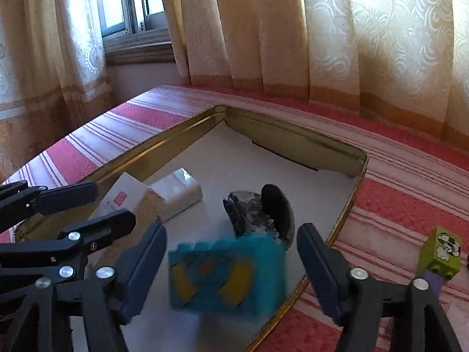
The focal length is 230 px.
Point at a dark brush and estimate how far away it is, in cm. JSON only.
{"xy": [261, 211], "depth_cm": 16.6}
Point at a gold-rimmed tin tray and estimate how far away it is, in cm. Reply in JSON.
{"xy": [348, 207], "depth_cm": 14.5}
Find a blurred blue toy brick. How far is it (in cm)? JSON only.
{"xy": [228, 277], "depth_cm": 11.1}
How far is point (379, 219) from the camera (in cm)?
18.5
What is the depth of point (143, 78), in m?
0.685
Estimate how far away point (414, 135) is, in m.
0.295
